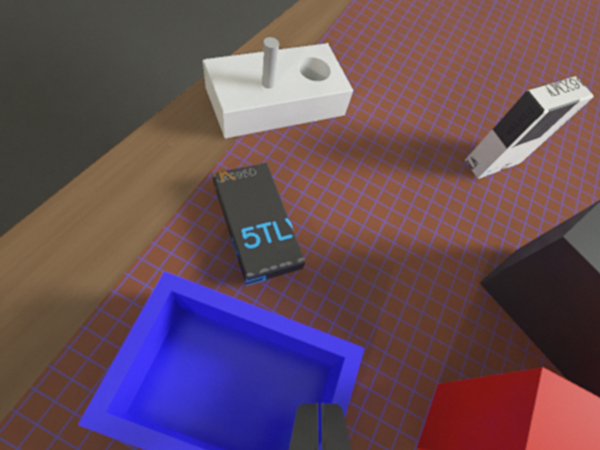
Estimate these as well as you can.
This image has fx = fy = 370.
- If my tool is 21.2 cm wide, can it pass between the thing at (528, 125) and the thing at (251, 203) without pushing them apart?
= no
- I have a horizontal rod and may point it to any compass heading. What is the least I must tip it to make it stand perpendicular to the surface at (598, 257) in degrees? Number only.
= 90
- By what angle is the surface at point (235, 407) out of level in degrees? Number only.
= 0
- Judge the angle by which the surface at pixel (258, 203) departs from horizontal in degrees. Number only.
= 0
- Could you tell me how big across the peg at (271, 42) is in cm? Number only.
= 0.6
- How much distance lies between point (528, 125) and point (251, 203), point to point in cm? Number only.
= 12.9
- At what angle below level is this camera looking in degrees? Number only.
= 61
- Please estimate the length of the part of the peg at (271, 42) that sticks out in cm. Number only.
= 2.3
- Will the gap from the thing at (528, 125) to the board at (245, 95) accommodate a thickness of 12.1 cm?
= no
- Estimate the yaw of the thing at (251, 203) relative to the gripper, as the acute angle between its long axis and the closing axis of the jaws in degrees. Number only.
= 69
